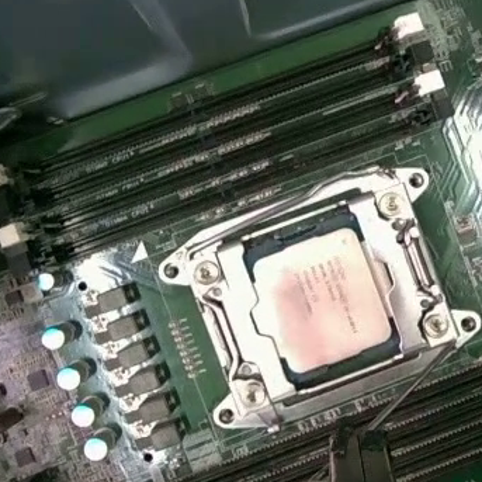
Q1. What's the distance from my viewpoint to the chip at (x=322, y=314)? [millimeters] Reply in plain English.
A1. In camera coordinates, the chip at (x=322, y=314) has a depth of 195 millimeters.

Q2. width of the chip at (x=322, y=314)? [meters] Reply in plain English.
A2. The physical width of the chip at (x=322, y=314) comes out to 0.044 meters.

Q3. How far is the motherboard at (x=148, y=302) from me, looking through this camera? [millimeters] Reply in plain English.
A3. The camera sees the motherboard at (x=148, y=302) at a depth of 200 millimeters.

